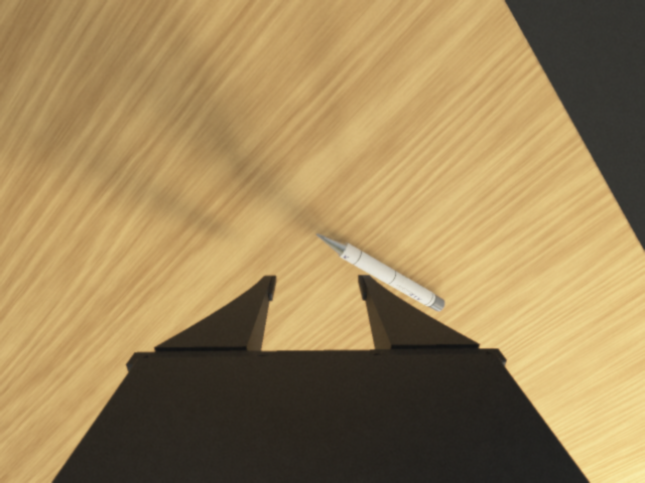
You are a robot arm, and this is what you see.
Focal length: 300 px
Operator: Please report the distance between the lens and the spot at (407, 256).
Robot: 17.4 cm
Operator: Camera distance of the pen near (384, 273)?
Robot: 16.8 cm
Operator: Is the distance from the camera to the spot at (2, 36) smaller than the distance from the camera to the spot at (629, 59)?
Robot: yes
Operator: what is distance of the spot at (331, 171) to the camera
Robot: 15.2 cm
